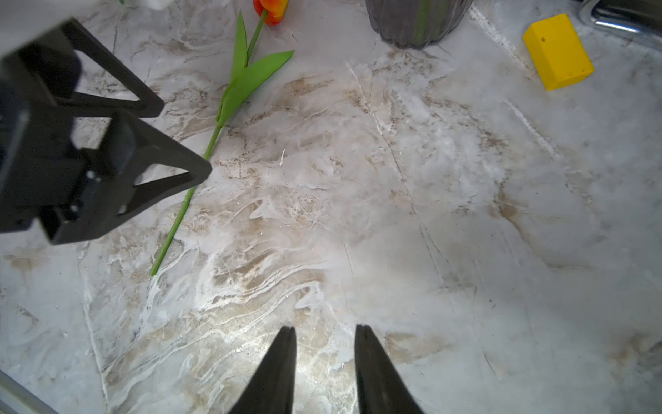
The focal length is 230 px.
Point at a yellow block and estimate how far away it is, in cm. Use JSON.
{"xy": [562, 61], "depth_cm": 20.4}
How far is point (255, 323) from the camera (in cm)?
22.0
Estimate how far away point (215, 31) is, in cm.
28.2
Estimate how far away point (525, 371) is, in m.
0.184
